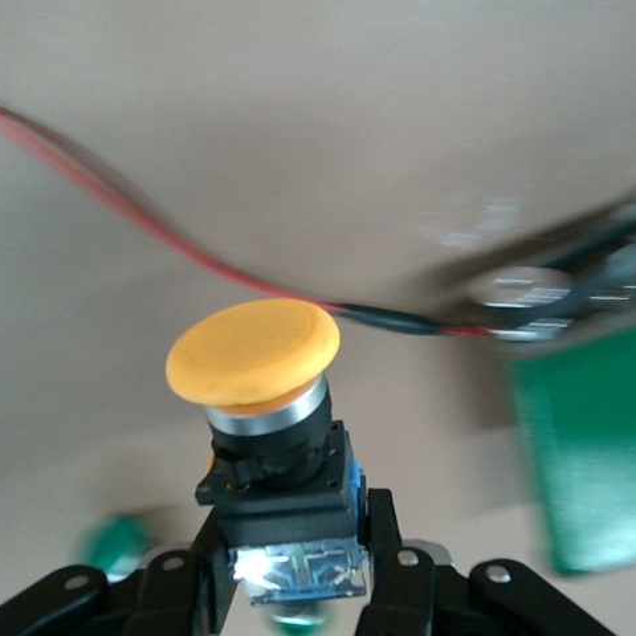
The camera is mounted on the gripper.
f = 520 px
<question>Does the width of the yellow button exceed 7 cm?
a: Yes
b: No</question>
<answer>b</answer>
